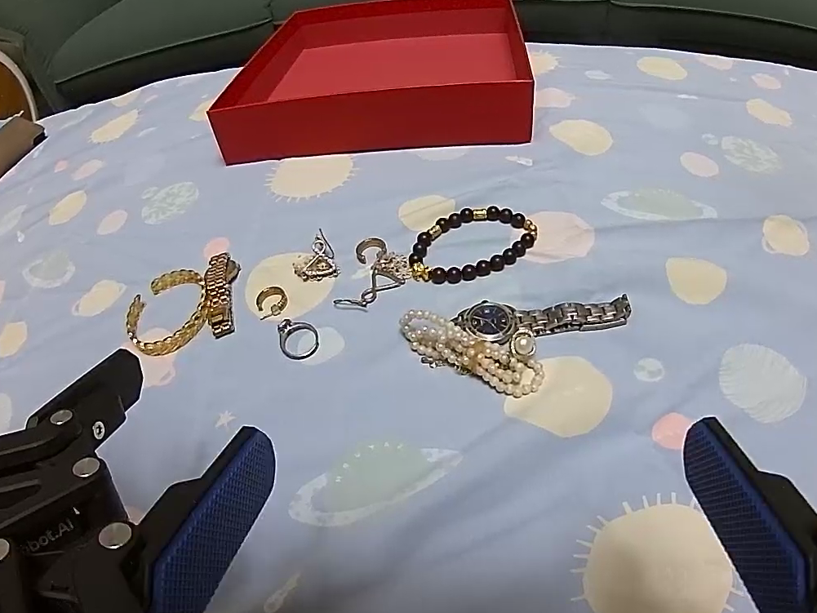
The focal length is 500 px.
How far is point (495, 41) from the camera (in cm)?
49.0
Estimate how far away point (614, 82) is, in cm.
41.7
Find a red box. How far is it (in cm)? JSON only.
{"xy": [426, 70], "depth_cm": 44.4}
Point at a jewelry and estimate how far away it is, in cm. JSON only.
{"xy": [526, 240], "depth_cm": 27.7}
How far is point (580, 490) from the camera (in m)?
0.18
